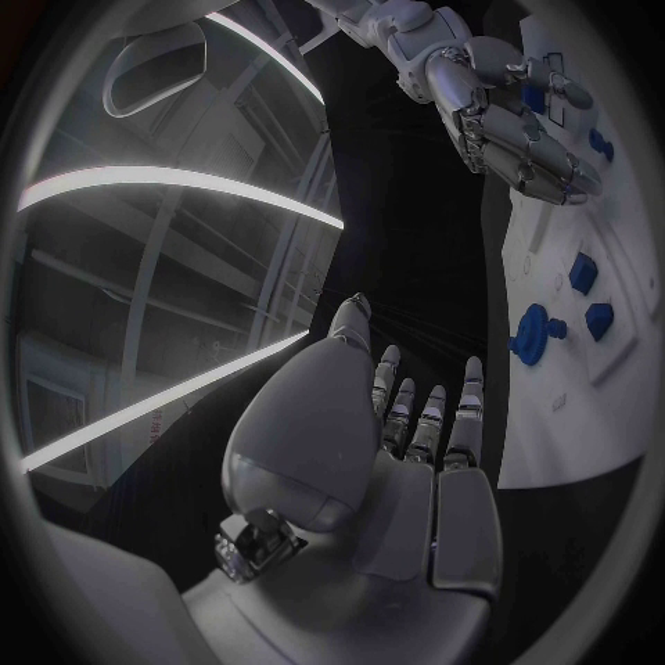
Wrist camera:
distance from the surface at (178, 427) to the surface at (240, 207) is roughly 223 cm
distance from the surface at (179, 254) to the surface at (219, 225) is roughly 61 cm
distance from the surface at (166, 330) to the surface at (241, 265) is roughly 124 cm
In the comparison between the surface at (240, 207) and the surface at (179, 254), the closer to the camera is the surface at (179, 254).
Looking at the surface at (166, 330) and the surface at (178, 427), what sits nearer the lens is the surface at (178, 427).
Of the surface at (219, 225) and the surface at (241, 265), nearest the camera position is the surface at (219, 225).
